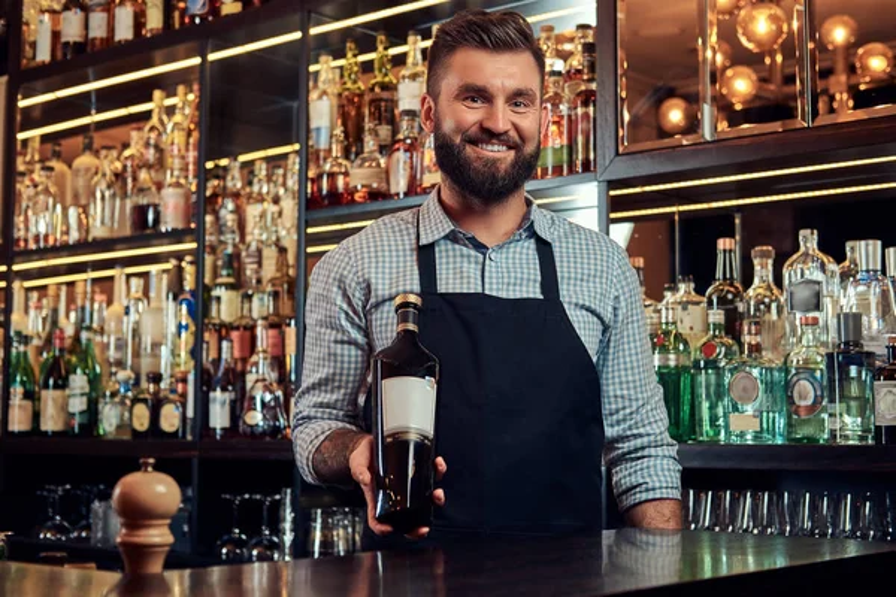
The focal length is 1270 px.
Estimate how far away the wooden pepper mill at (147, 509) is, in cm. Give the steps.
Opposite edges: (147, 458), (147, 574)
Real size ~ 10.3 cm
Size in the image = 574 - 458 = 116 px
Depth = focal length * real size / size in the image = 1270 * 10.3 / 116 = 112.8 cm
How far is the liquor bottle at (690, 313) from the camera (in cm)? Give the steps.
Opposite edges: (681, 277), (700, 342)
Real size ~ 15.0 cm
Size in the image = sqrt((700 - 681)**2 + (342 - 277)**2) = 68 px
Depth = focal length * real size / size in the image = 1270 * 15.0 / 68 = 280.1 cm
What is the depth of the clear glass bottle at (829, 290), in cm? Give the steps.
Opposite edges: (817, 230), (821, 340)
Real size ~ 22.5 cm
Size in the image = sqrt((821 - 817)**2 + (340 - 230)**2) = 110 px
Depth = focal length * real size / size in the image = 1270 * 22.5 / 110 = 259.8 cm
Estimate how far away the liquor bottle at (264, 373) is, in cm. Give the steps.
Opposite edges: (265, 320), (251, 436)
Real size ~ 31.2 cm
Size in the image = sqrt((265 - 251)**2 + (436 - 320)**2) = 117 px
Depth = focal length * real size / size in the image = 1270 * 31.2 / 117 = 338.7 cm
